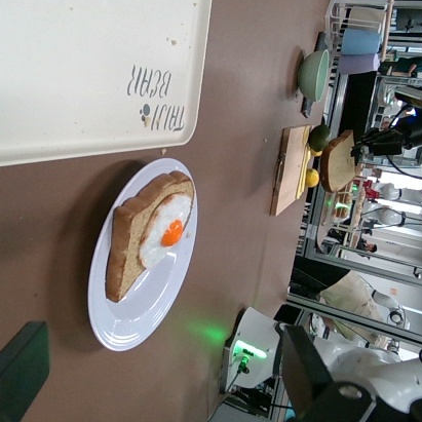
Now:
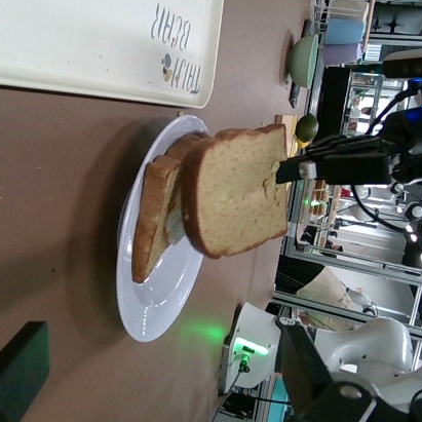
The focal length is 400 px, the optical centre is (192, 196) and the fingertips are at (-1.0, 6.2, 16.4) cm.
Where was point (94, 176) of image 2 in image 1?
[74, 216]
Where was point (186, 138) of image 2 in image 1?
[159, 178]
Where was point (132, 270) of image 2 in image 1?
[105, 292]
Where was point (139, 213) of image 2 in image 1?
[110, 246]
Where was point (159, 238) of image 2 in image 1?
[133, 265]
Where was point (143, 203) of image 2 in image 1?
[113, 239]
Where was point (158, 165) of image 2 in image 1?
[125, 210]
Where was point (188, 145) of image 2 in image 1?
[158, 186]
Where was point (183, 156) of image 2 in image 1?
[151, 198]
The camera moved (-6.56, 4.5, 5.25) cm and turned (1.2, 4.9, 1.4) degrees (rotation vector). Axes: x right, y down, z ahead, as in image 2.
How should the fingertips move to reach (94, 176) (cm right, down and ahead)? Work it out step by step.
In image 1: (74, 216)
Lens distortion: small
Corrected for the turn = (74, 216) rotated by (-1.2, -4.9, -1.4) degrees = (36, 229)
Shift in x = 36 − 94 = -58 px
Pixels from centre = 36 − 192 = -156 px
Depth = (focal length × move right − pixels from centre × move ahead) / shift = (400 × (-6.56) − (-156) × 5.25) / (-58) = (-2624 − (-819)) / (-58) = -1805 / (-58) = 31.1 cm
Right of the camera = (x − centre x) × depth / focal length = (94 − 192) × 31.1 / 400 = -7.6 cm
Down from the camera = (y − centre y) × depth / focal length = (176 − 196) × 31.1 / 400 = -1.6 cm
Offset = (right, down, depth) − fingertips = (-7.6, -1.6, 31.1) − (-1.0, 6.2, 16.4) = (-6.6, -7.8, 14.7) cm
Between the fingers? no
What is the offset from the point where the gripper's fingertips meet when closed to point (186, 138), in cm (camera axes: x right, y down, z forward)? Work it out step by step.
In image 1: (159, 178)
Lens distortion: small
Corrected for the turn = (159, 178) rotated by (-1.2, -4.9, -1.4) degrees = (124, 187)
Shift in x = 124 − 186 = -62 px
Pixels from centre = 124 − 192 = -68 px
Depth = (focal length × move right − pixels from centre × move ahead) / shift = (400 × (-6.56) − (-68) × 5.25) / (-62) = (-2624 − (-357)) / (-62) = -2267 / (-62) = 36.6 cm
Right of the camera = (x − centre x) × depth / focal length = (186 − 192) × 36.6 / 400 = -0.5 cm
Down from the camera = (y − centre y) × depth / focal length = (138 − 196) × 36.6 / 400 = -5.3 cm
Offset = (right, down, depth) − fingertips = (-0.5, -5.3, 36.6) − (-1.0, 6.2, 16.4) = (0.5, -11.5, 20.2) cm
Between the fingers? no
